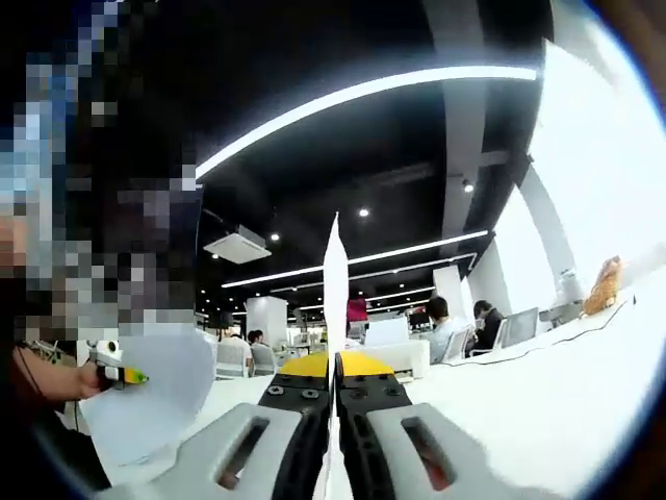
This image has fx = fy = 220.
The 3D distance between pixel <428, 364> and pixel <184, 134> comes to 297 cm.
Along the camera's viewing axis, pixel <184, 134> is 182 cm out.
Comparing pixel <428, 364> and pixel <445, 349>, the smaller distance from the camera belongs to pixel <428, 364>.
